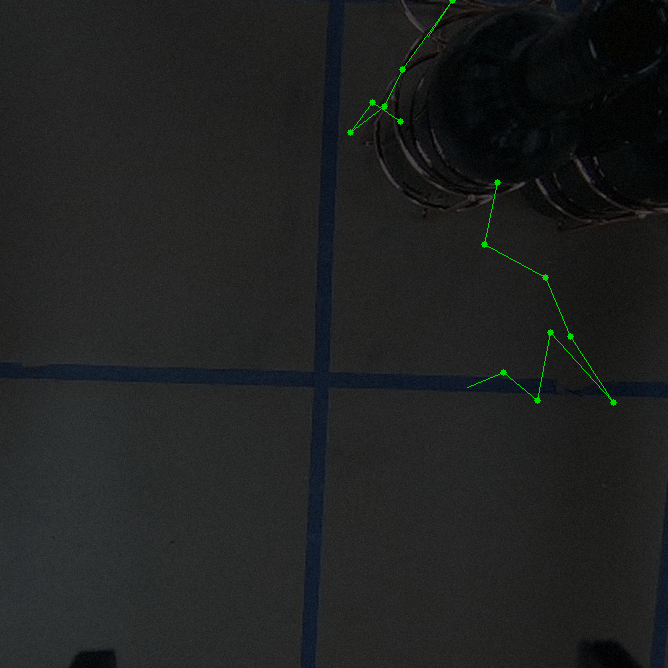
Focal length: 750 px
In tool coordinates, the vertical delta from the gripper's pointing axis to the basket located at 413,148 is 0.16 meters up.
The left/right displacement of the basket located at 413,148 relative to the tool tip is 0.05 meters right.
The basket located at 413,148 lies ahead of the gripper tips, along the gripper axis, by 0.24 meters.
